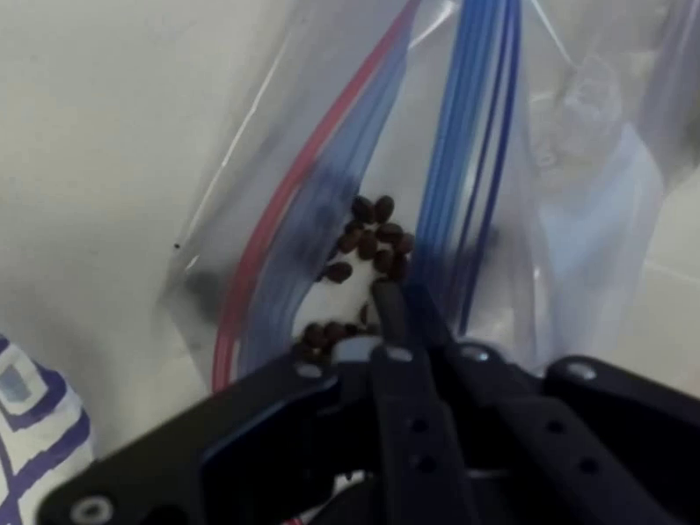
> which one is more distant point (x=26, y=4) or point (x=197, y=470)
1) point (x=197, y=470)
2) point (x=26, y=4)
2)
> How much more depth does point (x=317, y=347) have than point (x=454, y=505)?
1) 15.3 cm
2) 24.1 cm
1)
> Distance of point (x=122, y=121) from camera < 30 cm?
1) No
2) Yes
2)
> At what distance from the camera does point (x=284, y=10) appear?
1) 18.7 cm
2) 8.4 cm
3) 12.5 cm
1)
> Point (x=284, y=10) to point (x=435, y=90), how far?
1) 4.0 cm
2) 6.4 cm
2)
